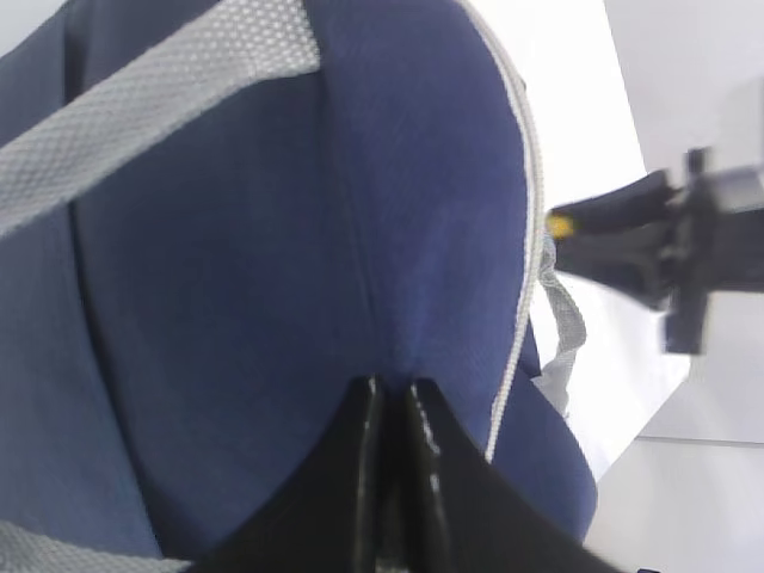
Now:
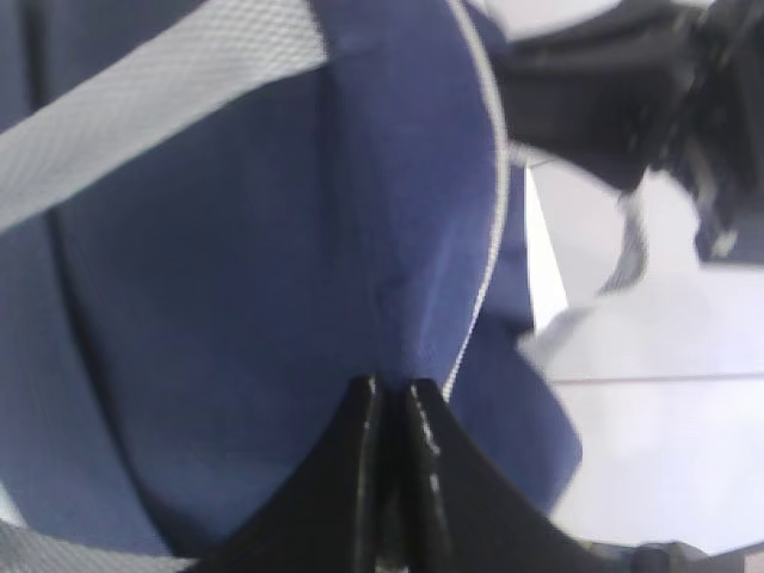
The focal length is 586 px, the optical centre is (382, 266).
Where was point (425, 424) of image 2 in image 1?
on the gripper
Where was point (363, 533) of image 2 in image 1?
on the gripper
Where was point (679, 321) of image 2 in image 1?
out of view
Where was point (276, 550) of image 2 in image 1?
on the gripper
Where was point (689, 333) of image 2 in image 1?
out of view
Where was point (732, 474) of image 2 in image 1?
out of view
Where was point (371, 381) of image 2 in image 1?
on the gripper
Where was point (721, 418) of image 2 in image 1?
out of view
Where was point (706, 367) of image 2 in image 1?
out of view
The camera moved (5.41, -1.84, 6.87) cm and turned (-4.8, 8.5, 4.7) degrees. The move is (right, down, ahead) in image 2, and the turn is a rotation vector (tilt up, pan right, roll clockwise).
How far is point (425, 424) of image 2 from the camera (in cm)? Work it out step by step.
In image 1: it moves with the camera, so can't triangulate
Depth ~ 9.5 cm
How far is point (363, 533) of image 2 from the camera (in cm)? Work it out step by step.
In image 1: it moves with the camera, so can't triangulate
Depth ~ 7.0 cm
